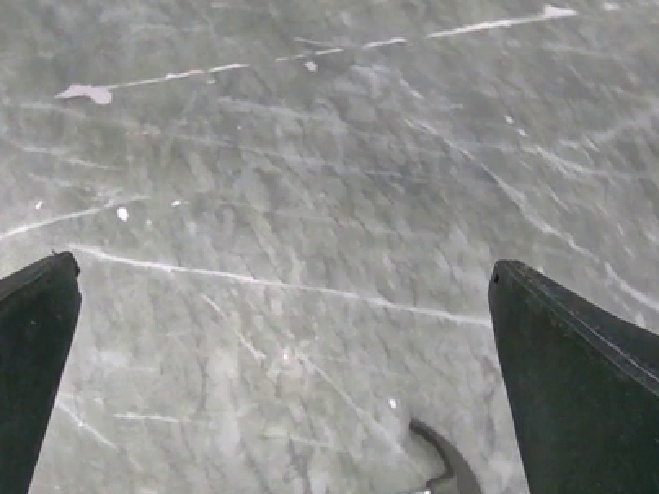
the spot at (49,305) z distance from camera - 13.4 centimeters
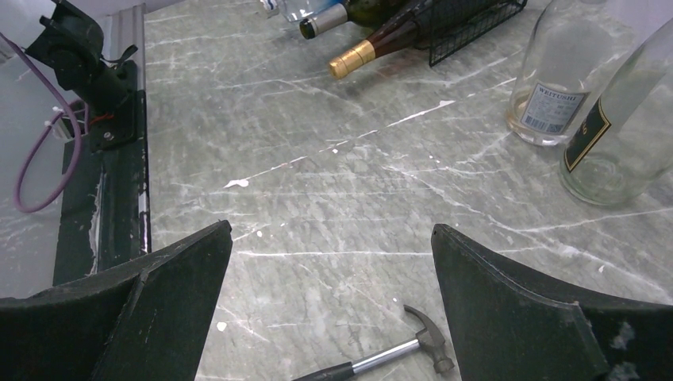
the spot at (390,278) z distance from camera - 35.7 centimeters
